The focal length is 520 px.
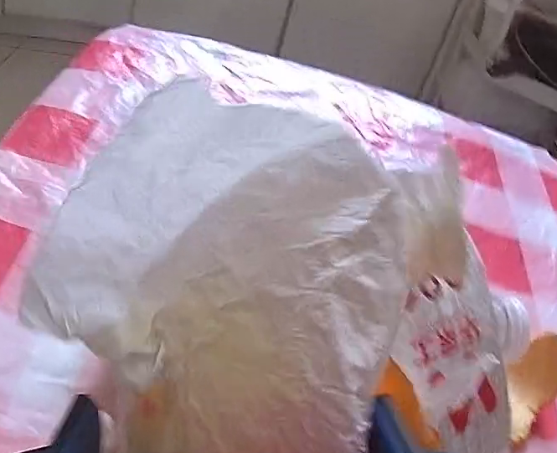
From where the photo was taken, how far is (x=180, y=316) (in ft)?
0.410

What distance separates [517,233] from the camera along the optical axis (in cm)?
38.8

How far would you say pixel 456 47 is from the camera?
1130 mm

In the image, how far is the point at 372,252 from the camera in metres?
0.130

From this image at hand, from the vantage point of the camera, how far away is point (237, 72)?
440 millimetres

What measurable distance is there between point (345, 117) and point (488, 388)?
0.272 metres

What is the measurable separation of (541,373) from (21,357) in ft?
0.939

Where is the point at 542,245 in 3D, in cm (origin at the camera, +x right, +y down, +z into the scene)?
(21.9, 1.2, 38.7)

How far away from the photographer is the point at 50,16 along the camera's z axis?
3.870ft

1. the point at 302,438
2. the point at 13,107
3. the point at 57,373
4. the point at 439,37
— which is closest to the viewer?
the point at 302,438

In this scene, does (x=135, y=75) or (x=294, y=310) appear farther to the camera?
(x=135, y=75)

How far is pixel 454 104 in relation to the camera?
3.537ft

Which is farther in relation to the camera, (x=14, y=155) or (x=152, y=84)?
(x=152, y=84)

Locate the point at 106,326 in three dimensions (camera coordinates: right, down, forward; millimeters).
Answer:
(-46, 27, 132)

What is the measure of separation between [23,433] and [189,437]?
117mm

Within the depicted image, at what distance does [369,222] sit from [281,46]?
1165 mm

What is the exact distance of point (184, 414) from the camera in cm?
11.9
